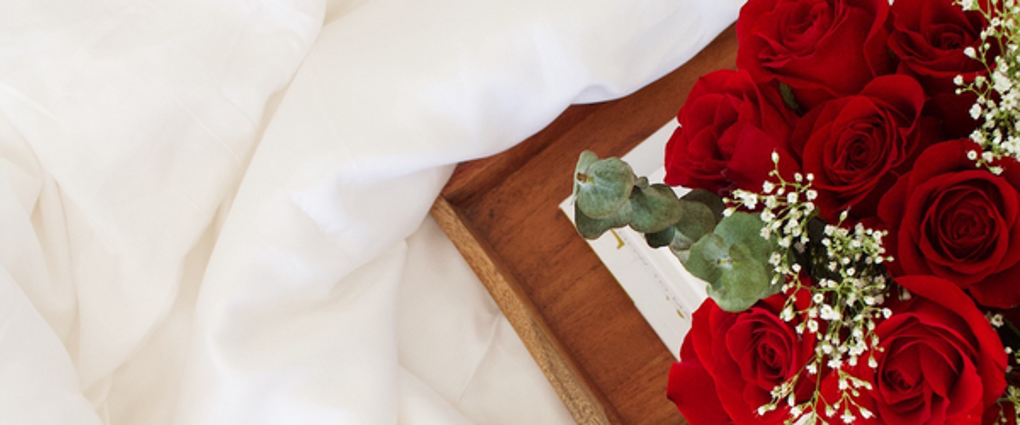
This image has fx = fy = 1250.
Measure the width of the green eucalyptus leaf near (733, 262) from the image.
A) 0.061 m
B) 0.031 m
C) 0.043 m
C)
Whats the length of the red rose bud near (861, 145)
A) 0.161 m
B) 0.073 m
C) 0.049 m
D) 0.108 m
B)
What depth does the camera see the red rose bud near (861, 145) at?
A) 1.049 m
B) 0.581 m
B)
